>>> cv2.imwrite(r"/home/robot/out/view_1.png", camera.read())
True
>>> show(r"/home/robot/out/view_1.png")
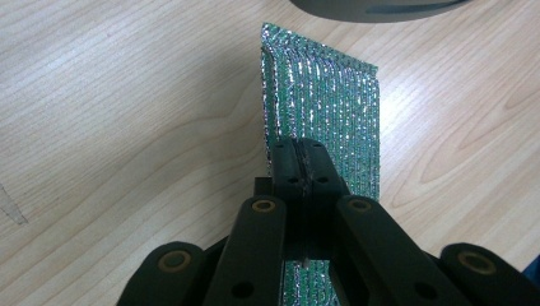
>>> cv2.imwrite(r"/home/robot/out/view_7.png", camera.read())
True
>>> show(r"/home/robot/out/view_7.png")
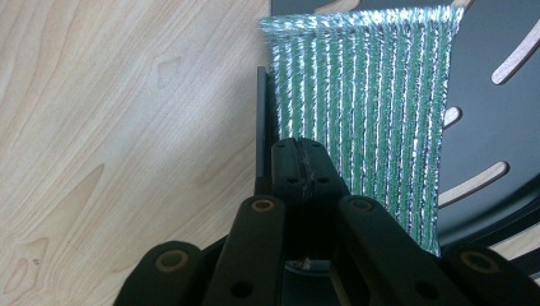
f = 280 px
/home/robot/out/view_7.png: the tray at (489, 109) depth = 14.5 cm
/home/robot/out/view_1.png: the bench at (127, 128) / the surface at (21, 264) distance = 9.0 cm
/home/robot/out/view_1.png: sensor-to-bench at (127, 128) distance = 15.0 cm
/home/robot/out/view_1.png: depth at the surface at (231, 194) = 16.6 cm
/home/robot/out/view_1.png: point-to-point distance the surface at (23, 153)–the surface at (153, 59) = 8.2 cm
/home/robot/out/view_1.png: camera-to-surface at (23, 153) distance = 14.0 cm
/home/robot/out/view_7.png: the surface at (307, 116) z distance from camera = 13.7 cm
